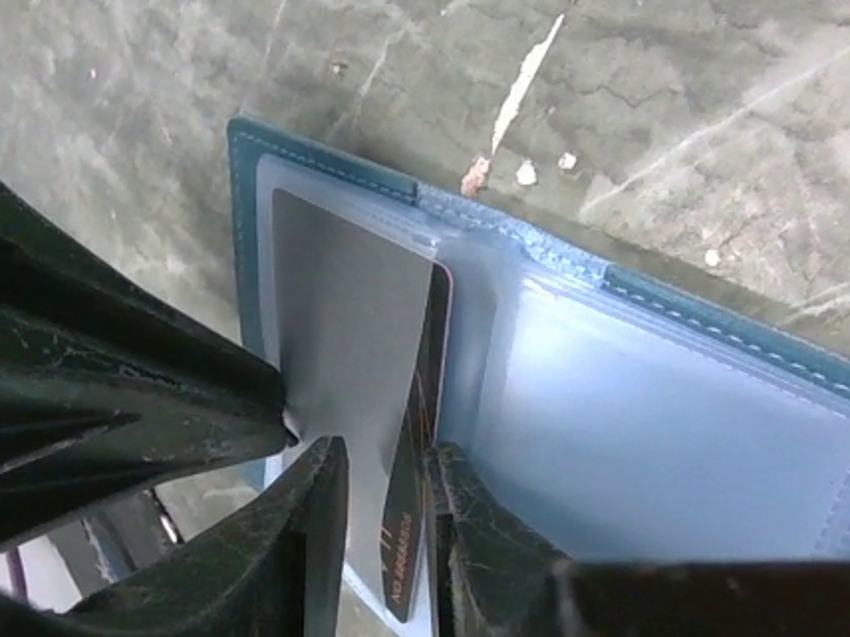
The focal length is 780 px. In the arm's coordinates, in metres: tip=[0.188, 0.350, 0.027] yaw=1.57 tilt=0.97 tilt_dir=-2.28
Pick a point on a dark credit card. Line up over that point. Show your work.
Dark credit card: at (408, 501)
Spot straight below the gripper: (437, 432)
Offset right in the image ≈ -0.008 m
Offset up in the image ≈ -0.018 m
Image right, in the arm's axes = (cos(yaw), sin(yaw)) = (cos(1.57), sin(1.57)) = (0.001, 1.000)
Image up, in the arm's axes = (-sin(yaw), cos(yaw)) = (-1.000, 0.001)
Move = offset right × image right + offset up × image up = -0.008 × (0.001, 1.000) + (-0.018) × (-1.000, 0.001) = (0.018, -0.008) m
Goal = tip + move = (0.188, 0.350) + (0.018, -0.008) = (0.206, 0.342) m
Length of the move = √(0.018² + (-0.008)²) = 0.01970 m
Lined up before the move (within 0.02 m)? 0.01970 < 0.02, so yes
